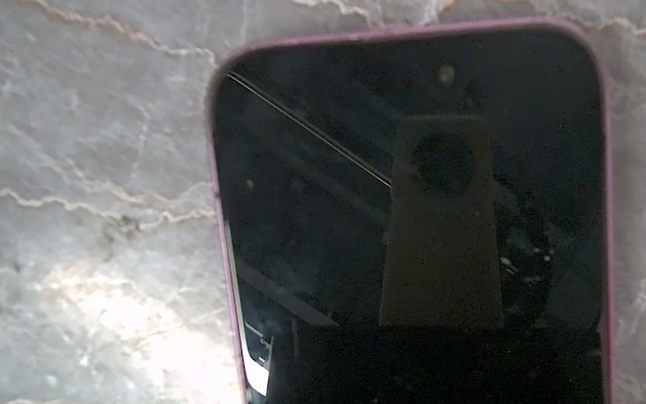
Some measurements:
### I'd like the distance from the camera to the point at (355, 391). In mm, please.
89

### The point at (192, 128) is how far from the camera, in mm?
100

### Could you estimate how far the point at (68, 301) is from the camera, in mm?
108

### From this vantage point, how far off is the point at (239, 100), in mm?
94

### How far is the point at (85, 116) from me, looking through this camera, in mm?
105

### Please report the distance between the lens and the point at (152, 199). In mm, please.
103

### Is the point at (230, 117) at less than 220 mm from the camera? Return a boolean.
true

